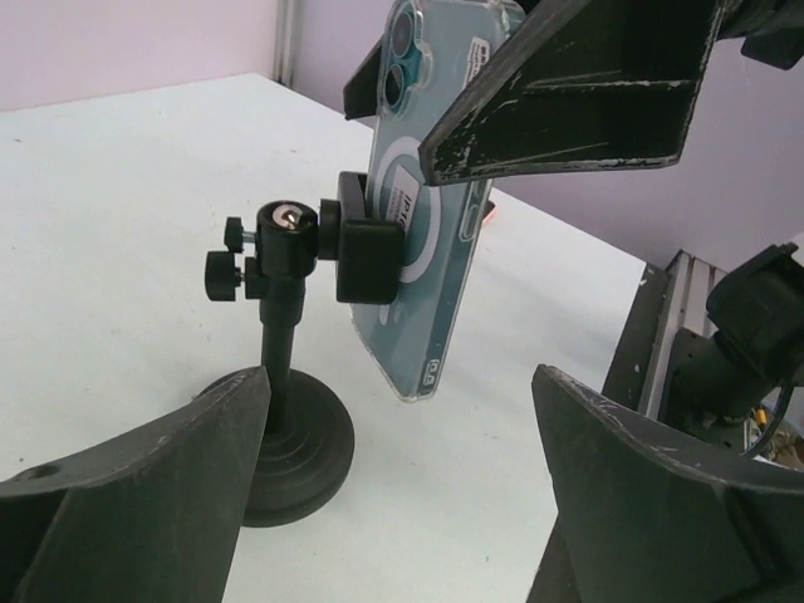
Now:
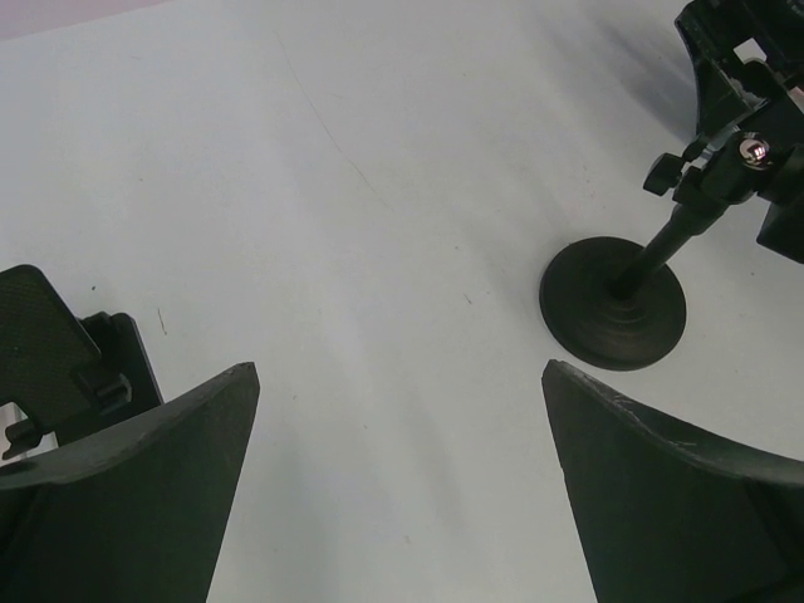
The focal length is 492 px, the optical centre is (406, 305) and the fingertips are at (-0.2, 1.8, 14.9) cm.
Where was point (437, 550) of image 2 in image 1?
out of view
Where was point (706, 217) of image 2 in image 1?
[291, 302]
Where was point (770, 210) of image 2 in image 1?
[336, 268]
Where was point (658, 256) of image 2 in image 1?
[280, 363]
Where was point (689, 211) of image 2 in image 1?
[271, 303]
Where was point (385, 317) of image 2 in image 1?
out of view
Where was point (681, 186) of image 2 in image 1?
[247, 281]
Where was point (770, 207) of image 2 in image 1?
[335, 266]
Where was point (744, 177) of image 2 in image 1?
[293, 246]
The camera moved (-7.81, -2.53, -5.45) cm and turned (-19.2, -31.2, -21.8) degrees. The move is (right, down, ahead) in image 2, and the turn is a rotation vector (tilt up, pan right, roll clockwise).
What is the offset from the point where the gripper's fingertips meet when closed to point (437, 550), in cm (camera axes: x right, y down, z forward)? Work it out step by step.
Match in image 1: out of view, so can't triangulate
Depth ≈ 31.9 cm
Right of the camera = (x - centre x) × depth / focal length = (437 - 406) × 31.9 / 492 = 2.0 cm
Down from the camera = (y - centre y) × depth / focal length = (550 - 305) × 31.9 / 492 = 15.9 cm
From the fingertips = (right, down, depth) - fingertips = (2.0, 15.9, 31.9) - (-0.2, 1.8, 14.9) = (2.2, 14.1, 17.0) cm
Is that point where the fingertips would close? no
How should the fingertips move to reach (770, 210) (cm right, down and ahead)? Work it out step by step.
Match in image 1: (336, 268)
Lens distortion: small
Corrected for the turn = (336, 268) rotated by (19.2, 31.2, 21.8) degrees = (679, 109)
Disparity in y = 109 - 210 = -101 px
Pixels from centre = 109 - 305 = -196 px
Depth = (focal length × move down - pixels from centre × move ahead) / disparity = (492 × (-2.53) - (-196) × (-5.45)) / (-101) = (-1244.76 - 1068.2) / (-101) = -2312.96 / (-101) = 22.9 cm
Right of the camera ≈ 17.2 cm
Down from the camera ≈ -4.5 cm
From the fingertips = (right, down, depth) - fingertips = (17.2, -4.5, 22.9) - (-0.2, 1.8, 14.9) = (17.4, -6.3, 8.0) cm
Is that point where the fingertips would close? no
